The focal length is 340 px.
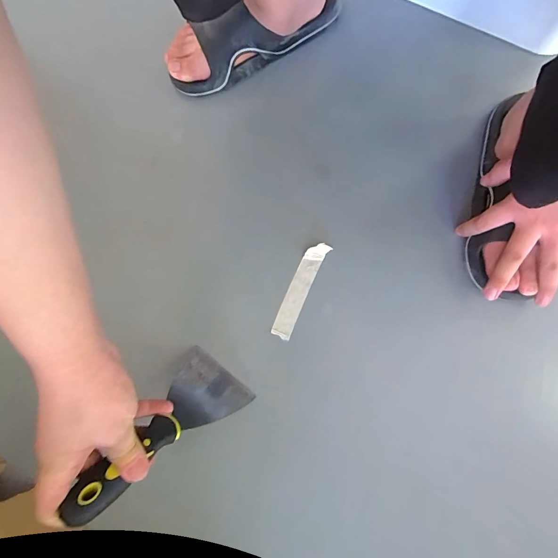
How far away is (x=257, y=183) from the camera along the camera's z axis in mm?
570

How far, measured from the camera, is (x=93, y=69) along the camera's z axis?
658 mm

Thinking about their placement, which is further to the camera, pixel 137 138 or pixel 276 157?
pixel 137 138

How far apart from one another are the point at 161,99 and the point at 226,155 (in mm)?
376

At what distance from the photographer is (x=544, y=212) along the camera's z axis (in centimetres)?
35.5

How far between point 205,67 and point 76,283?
401 millimetres

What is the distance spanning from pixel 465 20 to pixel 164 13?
58.6cm

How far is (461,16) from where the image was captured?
0.525 meters

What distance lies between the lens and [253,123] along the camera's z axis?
55.5 cm

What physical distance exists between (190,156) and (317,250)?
0.822ft

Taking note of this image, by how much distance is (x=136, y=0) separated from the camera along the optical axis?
2.226 feet

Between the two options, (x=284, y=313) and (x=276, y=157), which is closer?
(x=284, y=313)

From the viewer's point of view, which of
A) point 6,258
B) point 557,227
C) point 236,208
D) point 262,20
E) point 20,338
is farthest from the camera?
point 236,208

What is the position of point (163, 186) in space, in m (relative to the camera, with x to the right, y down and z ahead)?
(-0.170, -0.136, 0.503)

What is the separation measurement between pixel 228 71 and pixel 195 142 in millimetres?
110

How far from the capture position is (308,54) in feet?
1.842

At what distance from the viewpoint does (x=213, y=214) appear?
1.775 feet

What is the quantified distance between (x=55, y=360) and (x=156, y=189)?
0.324 meters

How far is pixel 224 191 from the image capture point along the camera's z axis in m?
0.548

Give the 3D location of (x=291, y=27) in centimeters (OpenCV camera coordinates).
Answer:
(1.8, -36.5, 49.5)

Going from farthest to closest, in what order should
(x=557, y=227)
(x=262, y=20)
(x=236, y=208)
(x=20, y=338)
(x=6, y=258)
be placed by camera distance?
(x=236, y=208), (x=262, y=20), (x=557, y=227), (x=20, y=338), (x=6, y=258)

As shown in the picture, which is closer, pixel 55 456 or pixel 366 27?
pixel 55 456

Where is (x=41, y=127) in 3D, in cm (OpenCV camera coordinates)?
(-15.1, -9.6, 21.6)
